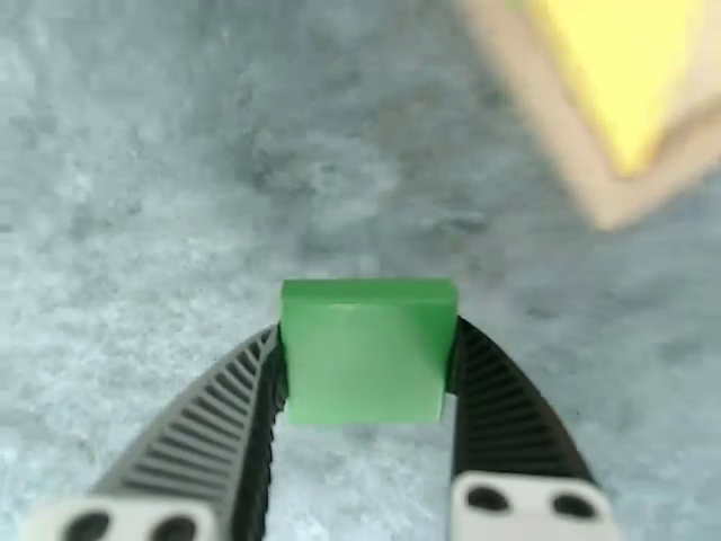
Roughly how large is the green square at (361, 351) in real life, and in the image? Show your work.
Actual size ≈ 3.8 cm
Endpoints: (285, 351), (451, 351)
Apparent size = 451 - 285 = 166 px
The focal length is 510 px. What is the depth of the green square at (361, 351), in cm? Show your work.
Depth = focal length × actual size / apparent size = 510 × 3.8 / 166 = 11.7 cm
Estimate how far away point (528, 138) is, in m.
0.12
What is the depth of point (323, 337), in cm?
11.5
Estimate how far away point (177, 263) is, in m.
0.14
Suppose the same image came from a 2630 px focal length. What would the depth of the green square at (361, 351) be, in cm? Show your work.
Depth = focal length × actual size / apparent size = 2630 × 3.8 / 166 = 60.2 cm
